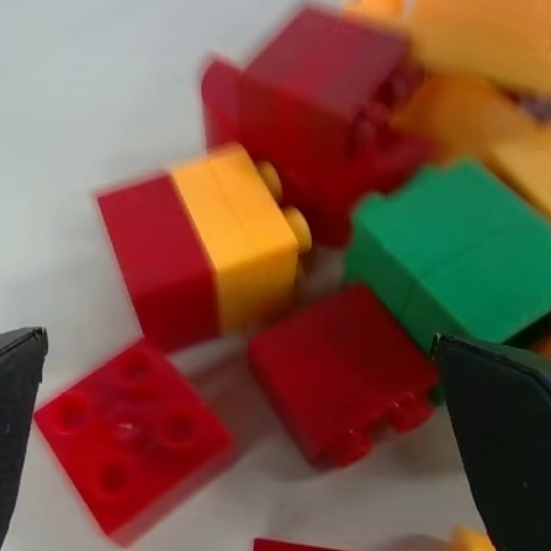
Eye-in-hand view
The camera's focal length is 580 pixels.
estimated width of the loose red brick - 32 mm.
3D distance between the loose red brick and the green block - 79 mm.
